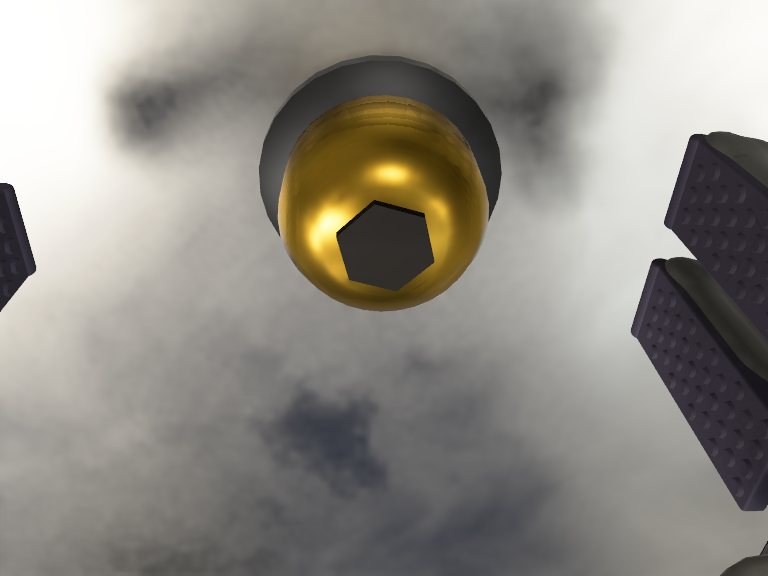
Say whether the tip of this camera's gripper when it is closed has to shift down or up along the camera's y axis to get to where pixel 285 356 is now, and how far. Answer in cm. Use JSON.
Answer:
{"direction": "down", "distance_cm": 3.0}

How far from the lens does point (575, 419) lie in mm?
206

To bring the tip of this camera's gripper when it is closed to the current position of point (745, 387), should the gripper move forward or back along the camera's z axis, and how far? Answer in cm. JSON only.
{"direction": "back", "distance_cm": 2.5}

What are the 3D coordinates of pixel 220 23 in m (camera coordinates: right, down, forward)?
(-0.034, -0.055, 0.140)

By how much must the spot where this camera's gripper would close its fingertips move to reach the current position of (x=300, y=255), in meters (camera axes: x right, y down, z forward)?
(-0.010, 0.004, 0.007)

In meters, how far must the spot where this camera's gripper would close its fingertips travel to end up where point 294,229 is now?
0.01

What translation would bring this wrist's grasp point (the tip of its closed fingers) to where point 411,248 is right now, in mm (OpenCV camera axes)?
(12, 3, 1)

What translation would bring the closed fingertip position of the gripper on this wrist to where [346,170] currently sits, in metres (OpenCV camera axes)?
(0.000, -0.011, -0.003)

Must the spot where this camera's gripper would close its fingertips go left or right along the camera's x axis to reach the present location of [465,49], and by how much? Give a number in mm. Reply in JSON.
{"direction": "right", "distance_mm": 24}

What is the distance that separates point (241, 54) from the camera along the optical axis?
0.14m

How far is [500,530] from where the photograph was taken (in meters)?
0.23

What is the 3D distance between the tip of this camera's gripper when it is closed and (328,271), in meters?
0.01

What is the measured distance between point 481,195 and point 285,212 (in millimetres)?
39

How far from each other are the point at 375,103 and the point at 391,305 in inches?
1.65

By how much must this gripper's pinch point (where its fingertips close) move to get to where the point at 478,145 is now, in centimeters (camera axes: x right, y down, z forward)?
(2.7, -2.1, 1.9)

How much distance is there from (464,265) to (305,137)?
4.2 centimetres

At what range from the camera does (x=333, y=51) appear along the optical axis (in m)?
0.14

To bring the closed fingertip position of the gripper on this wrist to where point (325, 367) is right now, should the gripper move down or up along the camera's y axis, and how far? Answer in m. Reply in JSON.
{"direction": "down", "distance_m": 0.033}

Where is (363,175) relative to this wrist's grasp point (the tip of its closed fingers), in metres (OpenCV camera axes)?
(0.003, -0.010, -0.004)

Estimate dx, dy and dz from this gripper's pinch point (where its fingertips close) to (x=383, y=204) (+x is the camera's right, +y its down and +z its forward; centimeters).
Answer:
(0.7, -0.5, -0.3)
